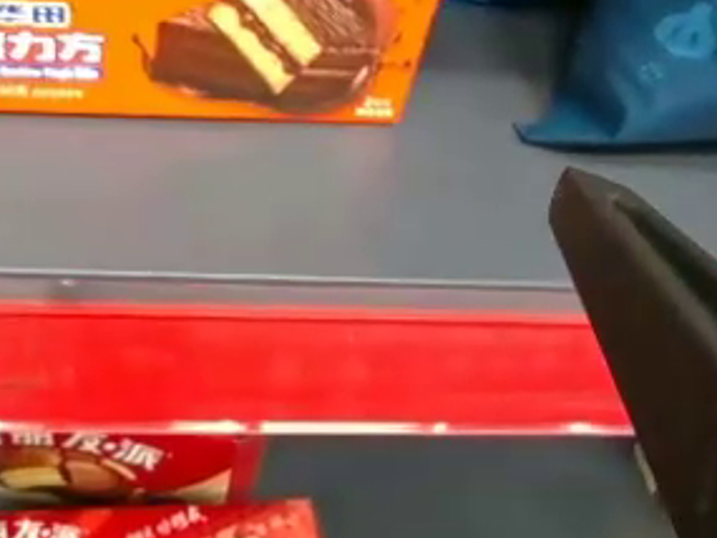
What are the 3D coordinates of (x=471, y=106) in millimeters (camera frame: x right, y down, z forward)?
(44, -66, 343)

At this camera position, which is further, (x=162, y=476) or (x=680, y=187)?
(x=162, y=476)

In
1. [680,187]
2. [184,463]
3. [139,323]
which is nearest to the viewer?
[139,323]

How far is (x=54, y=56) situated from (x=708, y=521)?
0.249m

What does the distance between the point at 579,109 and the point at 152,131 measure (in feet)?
0.533

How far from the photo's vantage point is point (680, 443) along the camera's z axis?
10.3 centimetres

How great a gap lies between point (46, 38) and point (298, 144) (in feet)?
0.325

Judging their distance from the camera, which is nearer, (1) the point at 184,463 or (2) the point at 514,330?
(2) the point at 514,330

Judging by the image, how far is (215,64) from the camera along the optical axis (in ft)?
0.954

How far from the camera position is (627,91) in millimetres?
312

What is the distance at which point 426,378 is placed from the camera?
26.9 centimetres

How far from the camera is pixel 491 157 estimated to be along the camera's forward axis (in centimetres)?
32.1

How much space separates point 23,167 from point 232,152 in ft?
0.247

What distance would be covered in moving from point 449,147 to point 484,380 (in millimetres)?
94

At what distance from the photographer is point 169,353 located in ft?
0.796

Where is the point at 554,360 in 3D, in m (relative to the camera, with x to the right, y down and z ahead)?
(0.059, 0.028, 0.277)

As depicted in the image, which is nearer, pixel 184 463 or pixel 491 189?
pixel 491 189

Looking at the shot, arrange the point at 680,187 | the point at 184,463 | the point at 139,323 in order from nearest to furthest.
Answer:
the point at 139,323, the point at 680,187, the point at 184,463

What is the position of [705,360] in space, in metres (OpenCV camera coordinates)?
(0.036, 0.009, 0.098)

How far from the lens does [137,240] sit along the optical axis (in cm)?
25.3

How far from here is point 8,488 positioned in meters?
0.527

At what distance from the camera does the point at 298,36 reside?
290 mm

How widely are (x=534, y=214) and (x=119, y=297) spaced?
14.7 cm
